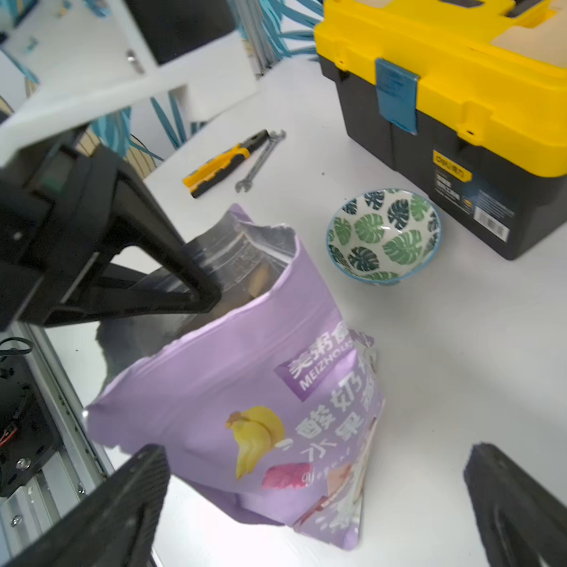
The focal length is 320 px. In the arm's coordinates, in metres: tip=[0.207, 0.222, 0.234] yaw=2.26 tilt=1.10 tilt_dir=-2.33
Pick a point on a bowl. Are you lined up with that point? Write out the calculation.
Bowl: at (382, 237)
Spot straight below the gripper: (378, 500)
Error right in the picture ≈ 0.033 m
Error up in the picture ≈ 0.257 m
Picture right, in the arm's axes = (cos(yaw), sin(yaw)) = (cos(2.26), sin(2.26)) = (-0.636, 0.772)
Picture up, in the arm's axes = (-sin(yaw), cos(yaw)) = (-0.772, -0.636)
Move = error right × picture right + error up × picture up = 0.033 × (-0.636, 0.772) + 0.257 × (-0.772, -0.636) = (-0.219, -0.138) m
New position = tip + move = (0.207, 0.222) + (-0.219, -0.138) = (-0.012, 0.084) m
Distance to move = √((-0.219)² + (-0.138)²) = 0.259 m
Lined up (within 0.02 m)? 0.259 ≥ 0.02, so no
